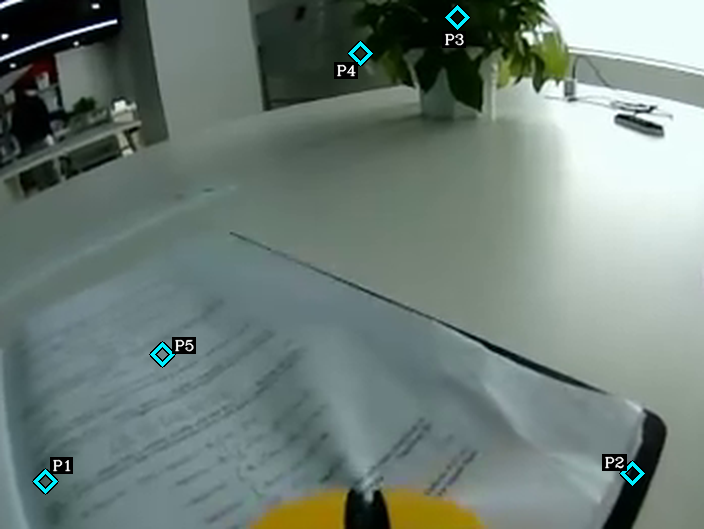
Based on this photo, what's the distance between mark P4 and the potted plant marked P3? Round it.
2.49 m
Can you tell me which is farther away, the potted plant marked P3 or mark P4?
mark P4
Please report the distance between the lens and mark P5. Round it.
0.18 m
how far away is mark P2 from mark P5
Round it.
0.20 m
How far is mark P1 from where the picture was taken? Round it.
0.12 m
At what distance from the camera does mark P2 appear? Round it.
0.11 m
